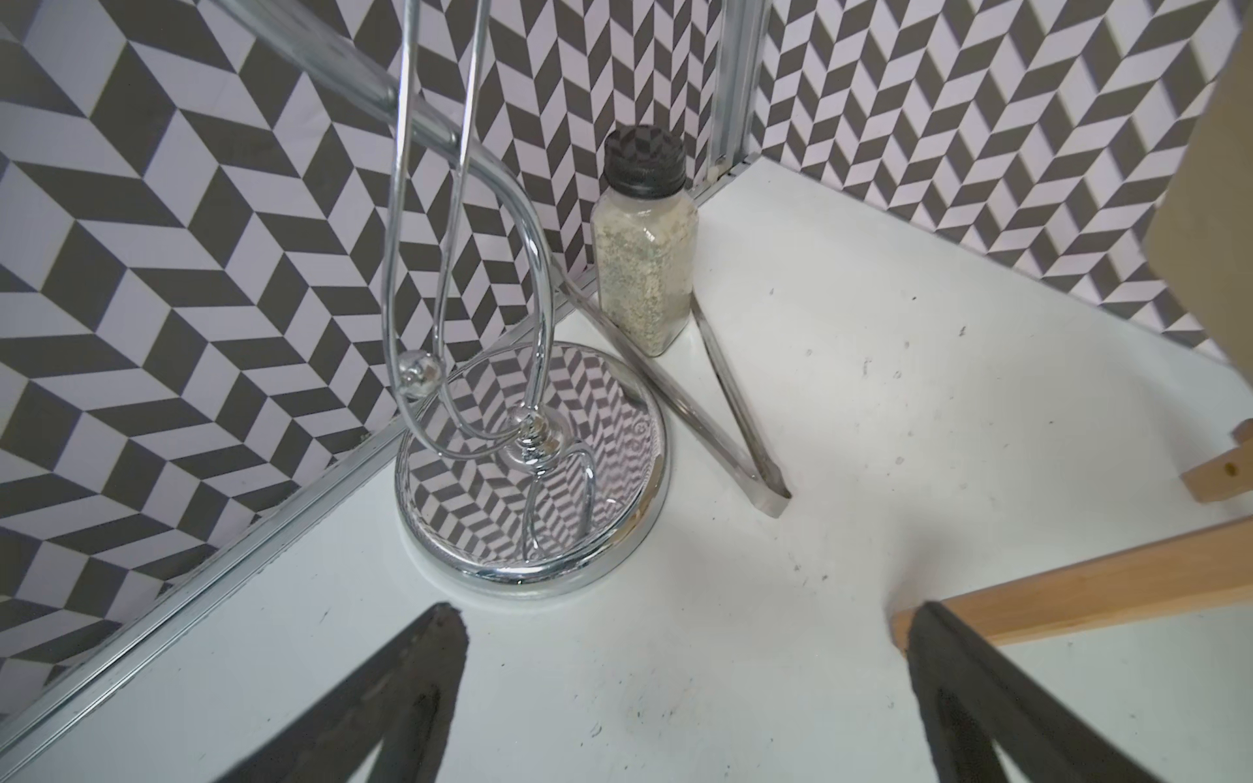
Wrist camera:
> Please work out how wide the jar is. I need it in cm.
6.4 cm
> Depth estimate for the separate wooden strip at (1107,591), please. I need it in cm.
15.5 cm
